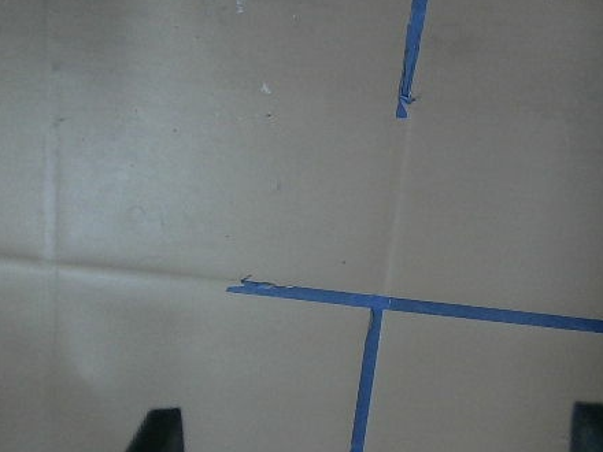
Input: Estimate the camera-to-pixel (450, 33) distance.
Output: 42.0 centimeters
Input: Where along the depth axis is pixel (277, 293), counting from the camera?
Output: 48.2 centimeters
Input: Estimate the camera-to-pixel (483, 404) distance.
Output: 49.5 centimeters
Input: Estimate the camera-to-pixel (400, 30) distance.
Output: 42.2 centimeters
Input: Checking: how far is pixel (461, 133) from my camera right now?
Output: 43.8 centimeters
